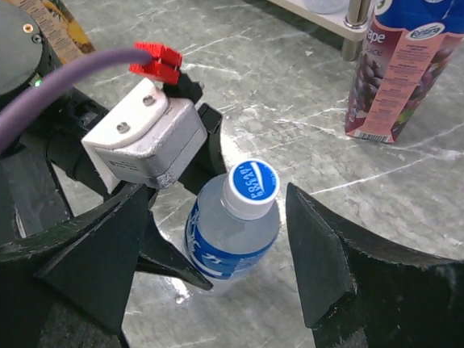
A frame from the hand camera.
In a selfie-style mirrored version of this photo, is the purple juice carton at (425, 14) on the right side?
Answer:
no
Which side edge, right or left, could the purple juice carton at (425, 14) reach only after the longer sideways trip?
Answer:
left
